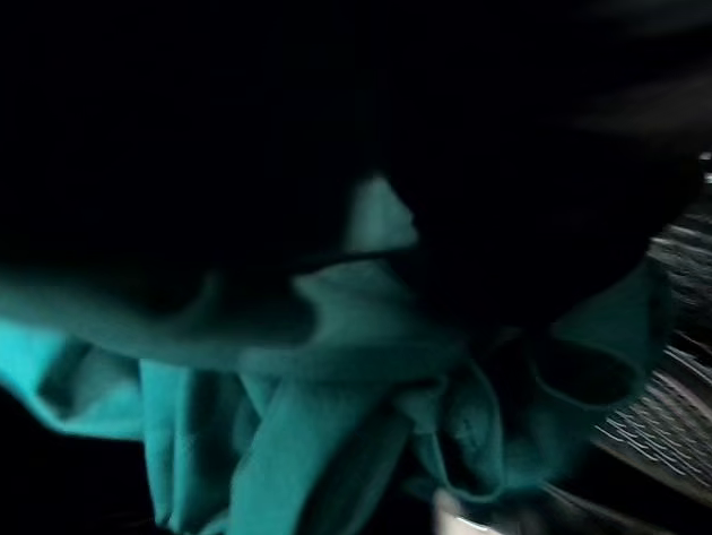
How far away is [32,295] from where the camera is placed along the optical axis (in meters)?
0.048

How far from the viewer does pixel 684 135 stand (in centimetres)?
5.3

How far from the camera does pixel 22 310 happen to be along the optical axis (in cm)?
5.0

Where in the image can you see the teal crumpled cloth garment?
[331, 426]

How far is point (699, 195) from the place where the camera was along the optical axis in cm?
17.3

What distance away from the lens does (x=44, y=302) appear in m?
0.049

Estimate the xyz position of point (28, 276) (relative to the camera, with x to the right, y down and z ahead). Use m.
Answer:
(-0.044, 0.001, 0.048)

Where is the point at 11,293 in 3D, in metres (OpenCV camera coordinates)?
(-0.046, 0.004, 0.048)

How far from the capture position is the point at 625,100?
0.051 metres

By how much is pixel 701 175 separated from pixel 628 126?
0.016 meters

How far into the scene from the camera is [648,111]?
5.2cm

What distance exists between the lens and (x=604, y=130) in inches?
2.13

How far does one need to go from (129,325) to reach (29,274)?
0.014 m
